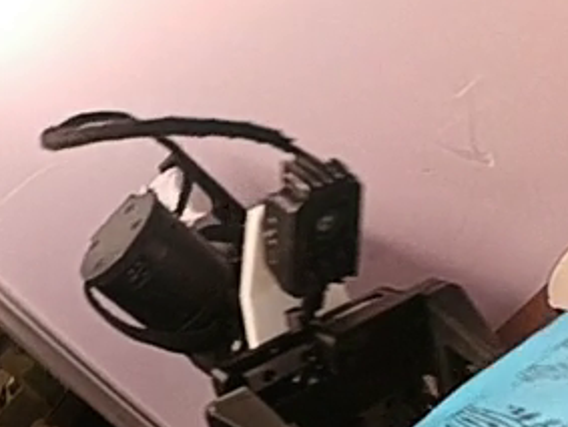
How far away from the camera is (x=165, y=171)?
0.637 metres

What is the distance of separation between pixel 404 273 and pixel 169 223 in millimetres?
488

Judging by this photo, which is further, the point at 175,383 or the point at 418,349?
the point at 175,383

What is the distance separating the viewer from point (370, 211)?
29.98 inches

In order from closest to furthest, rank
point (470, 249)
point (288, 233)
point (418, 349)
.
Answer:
1. point (288, 233)
2. point (418, 349)
3. point (470, 249)

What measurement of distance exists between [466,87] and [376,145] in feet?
0.402

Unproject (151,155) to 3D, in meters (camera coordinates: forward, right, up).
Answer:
(0.722, -0.141, 0.064)

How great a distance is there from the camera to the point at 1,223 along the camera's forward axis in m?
0.725

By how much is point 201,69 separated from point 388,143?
0.217 metres

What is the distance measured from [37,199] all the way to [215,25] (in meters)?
0.271

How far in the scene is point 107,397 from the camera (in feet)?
2.515

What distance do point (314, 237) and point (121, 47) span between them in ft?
1.684

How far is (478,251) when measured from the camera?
774 millimetres

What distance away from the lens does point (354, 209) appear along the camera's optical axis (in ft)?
0.872

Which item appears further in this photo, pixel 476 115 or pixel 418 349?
pixel 476 115

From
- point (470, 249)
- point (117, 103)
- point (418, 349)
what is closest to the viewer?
point (418, 349)

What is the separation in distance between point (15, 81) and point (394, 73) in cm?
41.1

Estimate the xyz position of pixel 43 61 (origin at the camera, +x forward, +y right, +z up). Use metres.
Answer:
(0.696, -0.257, 0.170)

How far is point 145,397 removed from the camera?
77.6 cm

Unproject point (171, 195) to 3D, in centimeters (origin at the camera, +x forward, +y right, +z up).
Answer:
(59.5, -9.8, 1.7)

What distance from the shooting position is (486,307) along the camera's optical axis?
78.8 centimetres

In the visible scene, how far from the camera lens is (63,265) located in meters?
0.740

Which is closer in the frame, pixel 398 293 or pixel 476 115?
pixel 398 293
